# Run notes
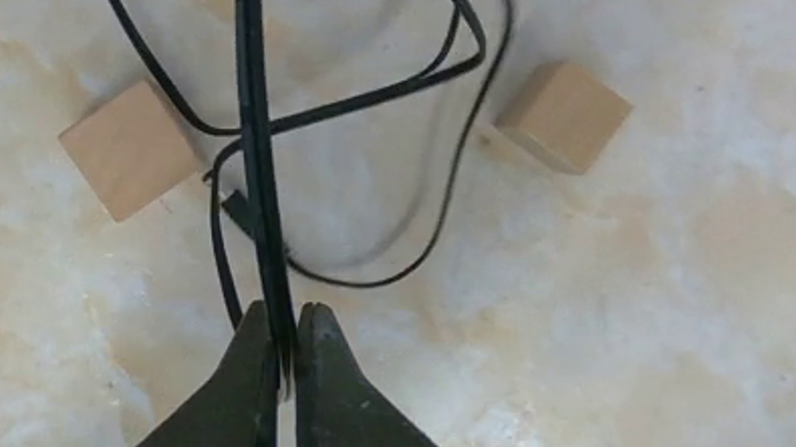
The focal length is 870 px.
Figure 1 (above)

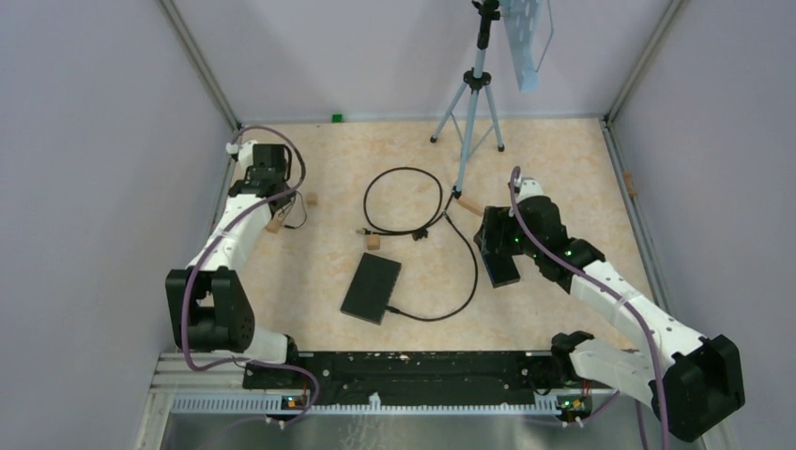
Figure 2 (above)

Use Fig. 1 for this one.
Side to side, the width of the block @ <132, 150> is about 0.030 m.
